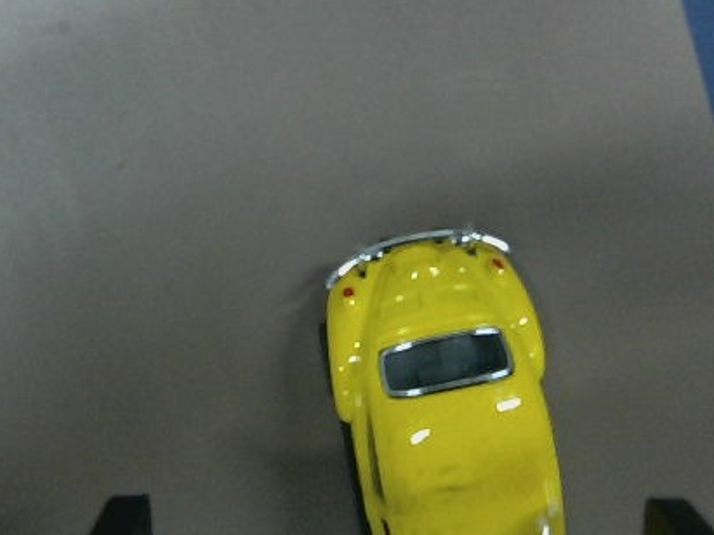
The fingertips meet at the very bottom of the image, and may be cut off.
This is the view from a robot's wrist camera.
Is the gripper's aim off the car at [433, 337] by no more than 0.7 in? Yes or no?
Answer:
no
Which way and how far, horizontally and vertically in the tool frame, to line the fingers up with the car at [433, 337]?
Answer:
right by 0.4 in / up by 1.4 in
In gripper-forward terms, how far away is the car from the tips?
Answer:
around 0.3 in
